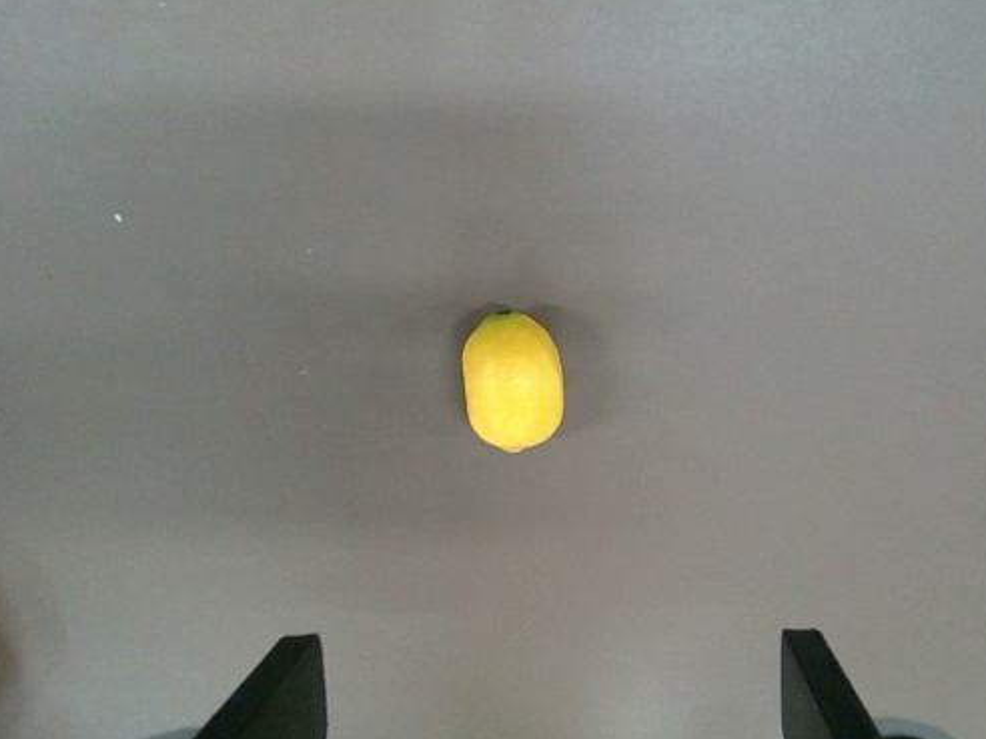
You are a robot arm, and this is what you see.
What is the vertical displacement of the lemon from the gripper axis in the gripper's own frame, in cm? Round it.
Up by 2 cm.
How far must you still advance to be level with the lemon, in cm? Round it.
30 cm.
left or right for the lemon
Left.
